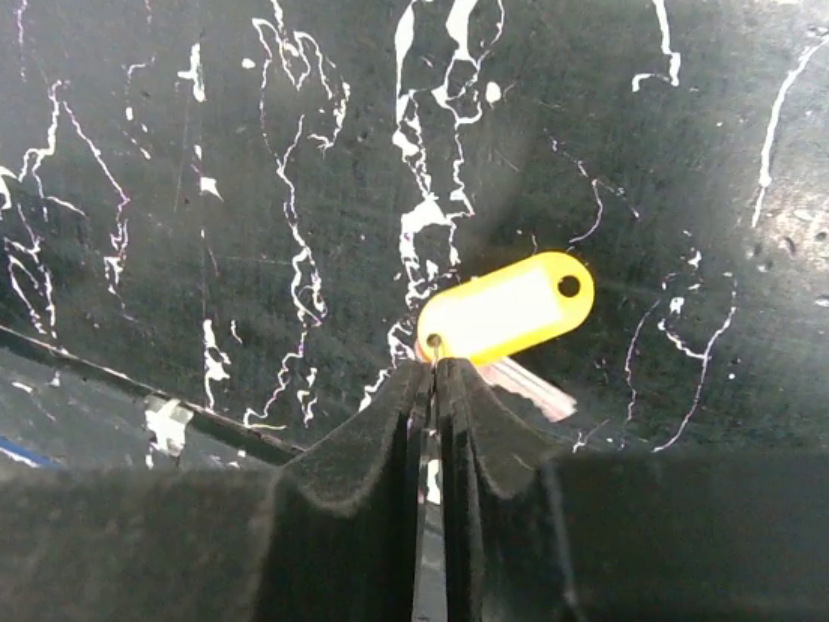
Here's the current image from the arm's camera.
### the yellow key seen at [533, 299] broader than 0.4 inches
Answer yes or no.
yes

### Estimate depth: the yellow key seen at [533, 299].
6.1 inches

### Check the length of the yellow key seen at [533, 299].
2.0 inches

